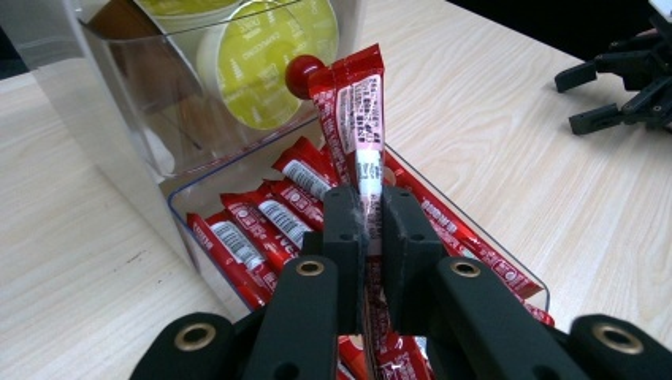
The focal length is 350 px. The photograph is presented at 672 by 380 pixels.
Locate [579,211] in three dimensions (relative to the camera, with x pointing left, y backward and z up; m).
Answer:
(-0.212, -0.298, -0.018)

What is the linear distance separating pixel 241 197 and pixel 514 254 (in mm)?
205

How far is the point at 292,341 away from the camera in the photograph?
0.173 feet

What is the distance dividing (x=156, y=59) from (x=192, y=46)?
1.5 cm

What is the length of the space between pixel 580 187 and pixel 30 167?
46.6 cm

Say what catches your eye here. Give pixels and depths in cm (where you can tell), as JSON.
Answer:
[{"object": "small red knob", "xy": [298, 75], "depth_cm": 12.1}, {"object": "single red sachet", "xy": [354, 111], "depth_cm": 10.2}, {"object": "clear tray", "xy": [183, 208]}]

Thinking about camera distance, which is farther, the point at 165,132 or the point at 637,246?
the point at 637,246

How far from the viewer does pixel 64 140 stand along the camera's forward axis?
0.929ft

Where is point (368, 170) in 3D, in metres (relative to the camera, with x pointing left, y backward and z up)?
(-0.009, -0.099, 0.006)

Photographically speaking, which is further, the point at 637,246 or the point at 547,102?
the point at 547,102

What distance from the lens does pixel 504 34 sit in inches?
19.92

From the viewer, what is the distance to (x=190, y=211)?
0.573 ft

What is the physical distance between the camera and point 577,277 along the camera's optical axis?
0.25 meters

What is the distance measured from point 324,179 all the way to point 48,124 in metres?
0.27

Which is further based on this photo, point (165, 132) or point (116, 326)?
point (116, 326)

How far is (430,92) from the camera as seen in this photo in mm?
387

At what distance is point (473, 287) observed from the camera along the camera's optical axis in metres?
0.06

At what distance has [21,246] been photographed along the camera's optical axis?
223 millimetres
